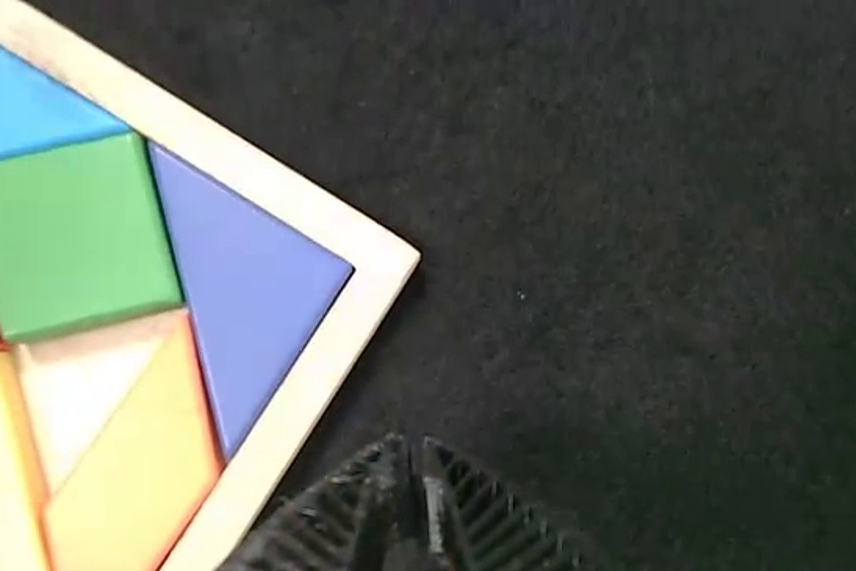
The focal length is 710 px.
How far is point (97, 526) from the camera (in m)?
0.15
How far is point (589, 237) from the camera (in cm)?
16.3
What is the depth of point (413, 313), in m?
0.16
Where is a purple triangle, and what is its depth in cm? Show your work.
Location: (244, 299)
Opposite edges: (186, 302), (347, 262)
Apparent size = √((347 - 186)² + (302 - 262)²) = 166 px
Physical size ≈ 3.5 cm
Depth = focal length · physical size / apparent size = 710 · 3.5 / 166 = 15.0 cm
